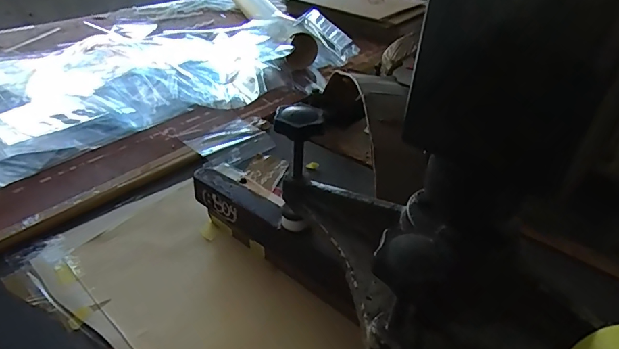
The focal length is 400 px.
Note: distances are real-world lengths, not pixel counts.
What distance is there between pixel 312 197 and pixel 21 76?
1.992 feet

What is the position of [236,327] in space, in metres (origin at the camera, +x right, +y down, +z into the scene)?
(-0.059, 0.122, 0.320)

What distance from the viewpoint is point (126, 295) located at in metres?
0.34

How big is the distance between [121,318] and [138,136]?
29.2cm

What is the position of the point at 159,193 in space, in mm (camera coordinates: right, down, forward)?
(-172, 22, 460)

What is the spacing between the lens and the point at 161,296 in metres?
0.34

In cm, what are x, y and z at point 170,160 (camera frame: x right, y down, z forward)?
(-17.4, -1.7, 50.1)

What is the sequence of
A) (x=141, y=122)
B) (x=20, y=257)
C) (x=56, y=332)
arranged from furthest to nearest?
(x=141, y=122), (x=20, y=257), (x=56, y=332)

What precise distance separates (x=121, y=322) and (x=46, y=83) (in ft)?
1.72

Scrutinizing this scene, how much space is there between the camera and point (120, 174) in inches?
18.36

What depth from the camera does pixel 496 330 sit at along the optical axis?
0.21m

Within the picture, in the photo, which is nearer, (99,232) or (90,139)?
(99,232)

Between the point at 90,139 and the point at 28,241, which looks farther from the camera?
the point at 90,139

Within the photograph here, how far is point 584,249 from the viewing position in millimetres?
422

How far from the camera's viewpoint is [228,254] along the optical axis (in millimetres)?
385

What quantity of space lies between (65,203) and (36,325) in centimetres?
14.6

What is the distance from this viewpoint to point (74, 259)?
369 mm

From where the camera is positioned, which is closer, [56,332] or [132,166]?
[56,332]

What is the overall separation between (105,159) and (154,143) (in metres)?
0.07

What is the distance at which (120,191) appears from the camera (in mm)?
453

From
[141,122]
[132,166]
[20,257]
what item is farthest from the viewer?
[141,122]

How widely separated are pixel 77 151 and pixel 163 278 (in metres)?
0.26

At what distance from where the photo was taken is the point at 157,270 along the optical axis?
1.191ft
